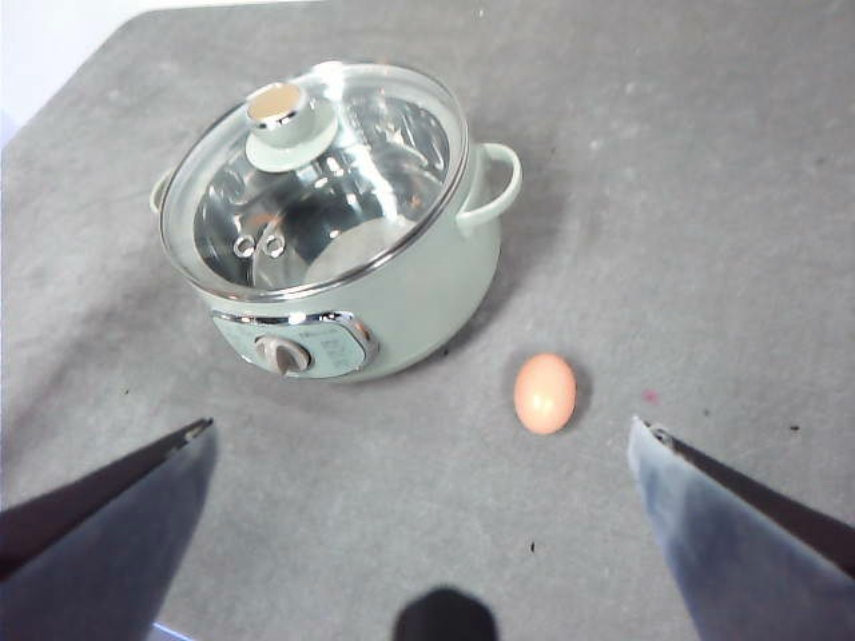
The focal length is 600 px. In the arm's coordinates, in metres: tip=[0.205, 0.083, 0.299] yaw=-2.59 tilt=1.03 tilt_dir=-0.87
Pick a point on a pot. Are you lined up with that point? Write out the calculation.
Pot: at (401, 307)
Going straight down, the gripper lands: below the image
Offset right in the image ≈ -0.072 m
Offset up in the image ≈ 0.192 m
Image right, in the arm's axes = (cos(yaw), sin(yaw)) = (cos(-2.59), sin(-2.59)) = (-0.852, -0.524)
Image up, in the arm's axes = (-sin(yaw), cos(yaw)) = (0.524, -0.852)
Move = offset right * image right + offset up * image up = -0.072 * (-0.852, -0.524) + 0.192 * (0.524, -0.852) = (0.162, -0.126) m
Goal = tip + move = (0.205, 0.083) + (0.162, -0.126) = (0.367, -0.043) m
Distance to move = sqrt(0.162^2 + (-0.126)^2) = 0.205 m
Lined up (within 0.02 m)? 0.205 >= 0.02, so no
